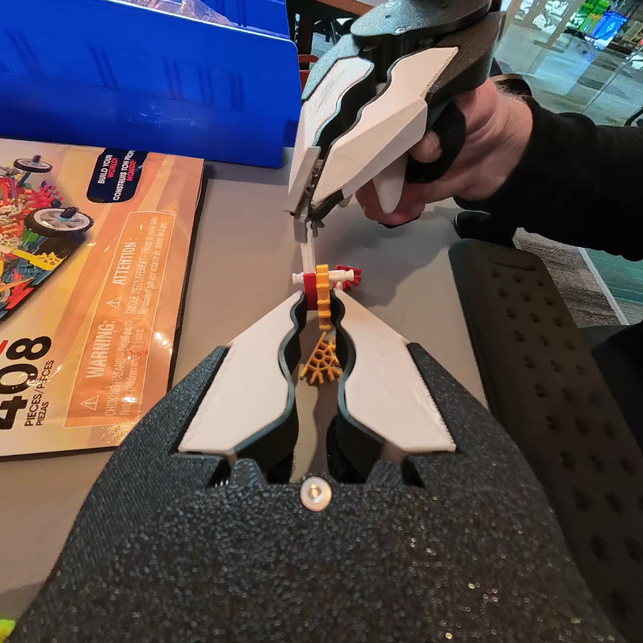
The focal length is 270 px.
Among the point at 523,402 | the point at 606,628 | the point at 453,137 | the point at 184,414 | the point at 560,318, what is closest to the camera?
the point at 606,628

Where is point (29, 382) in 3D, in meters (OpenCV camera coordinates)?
(-0.150, 0.032, 0.138)

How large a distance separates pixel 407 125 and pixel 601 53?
6.285 meters

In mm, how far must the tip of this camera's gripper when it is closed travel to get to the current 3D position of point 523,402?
160

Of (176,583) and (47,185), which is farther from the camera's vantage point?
(47,185)

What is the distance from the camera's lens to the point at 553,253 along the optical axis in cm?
164.3

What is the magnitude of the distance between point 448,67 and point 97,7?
0.719 feet

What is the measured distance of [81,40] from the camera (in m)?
0.182

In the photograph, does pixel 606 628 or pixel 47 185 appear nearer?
pixel 606 628

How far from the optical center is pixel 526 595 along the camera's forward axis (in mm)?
40

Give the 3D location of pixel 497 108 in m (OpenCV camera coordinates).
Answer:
(0.110, -0.133, 0.168)

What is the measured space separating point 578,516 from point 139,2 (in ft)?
1.738

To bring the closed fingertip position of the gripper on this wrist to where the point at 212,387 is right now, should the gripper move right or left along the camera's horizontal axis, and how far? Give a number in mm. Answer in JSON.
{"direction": "left", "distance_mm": 32}

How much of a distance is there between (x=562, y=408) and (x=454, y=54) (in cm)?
21.9

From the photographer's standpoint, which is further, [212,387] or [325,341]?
[325,341]

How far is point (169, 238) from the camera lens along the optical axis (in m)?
0.194

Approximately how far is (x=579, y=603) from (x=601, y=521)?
0.584ft

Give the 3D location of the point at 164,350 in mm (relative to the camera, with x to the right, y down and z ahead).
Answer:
(-94, 17, 161)

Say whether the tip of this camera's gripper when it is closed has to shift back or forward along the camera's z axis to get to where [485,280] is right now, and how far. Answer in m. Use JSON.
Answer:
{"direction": "forward", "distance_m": 0.087}

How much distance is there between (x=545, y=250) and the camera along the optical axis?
1.640m

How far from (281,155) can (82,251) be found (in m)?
0.193

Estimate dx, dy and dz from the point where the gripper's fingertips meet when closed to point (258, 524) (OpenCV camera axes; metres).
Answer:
(-0.011, 0.051, -0.105)

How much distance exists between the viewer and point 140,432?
0.067m

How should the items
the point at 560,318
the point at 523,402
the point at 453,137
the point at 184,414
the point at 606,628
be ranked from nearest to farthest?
the point at 606,628
the point at 184,414
the point at 453,137
the point at 523,402
the point at 560,318

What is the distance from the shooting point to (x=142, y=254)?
0.596ft

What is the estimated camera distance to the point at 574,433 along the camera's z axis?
0.585 feet

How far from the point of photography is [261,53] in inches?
7.73
